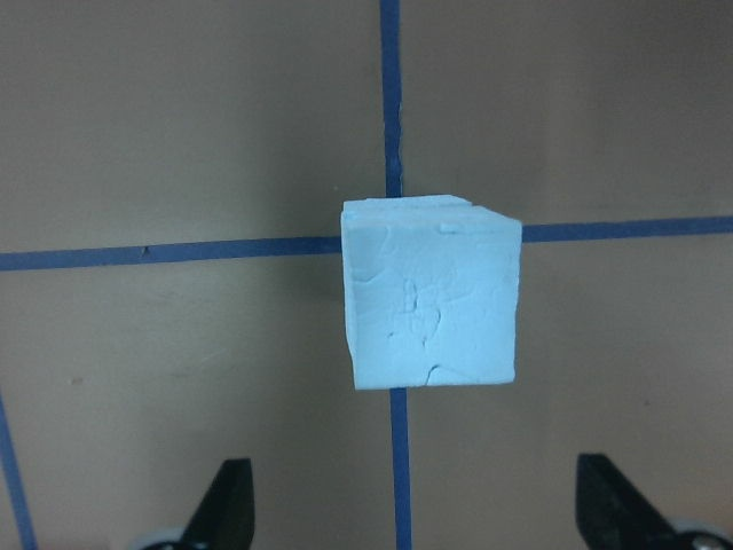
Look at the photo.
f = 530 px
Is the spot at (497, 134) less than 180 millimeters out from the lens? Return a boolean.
false
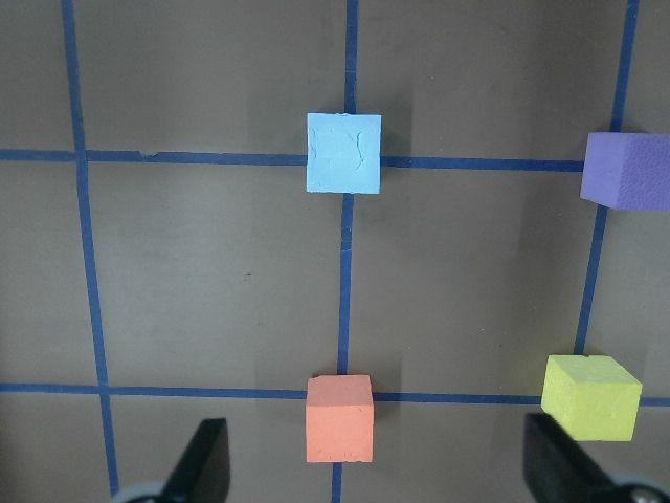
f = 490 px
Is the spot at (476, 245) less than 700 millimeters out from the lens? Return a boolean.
true
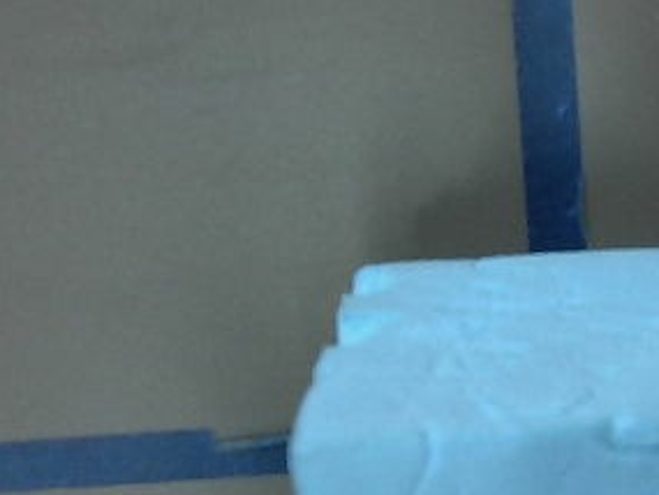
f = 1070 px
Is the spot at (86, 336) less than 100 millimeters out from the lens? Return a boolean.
false
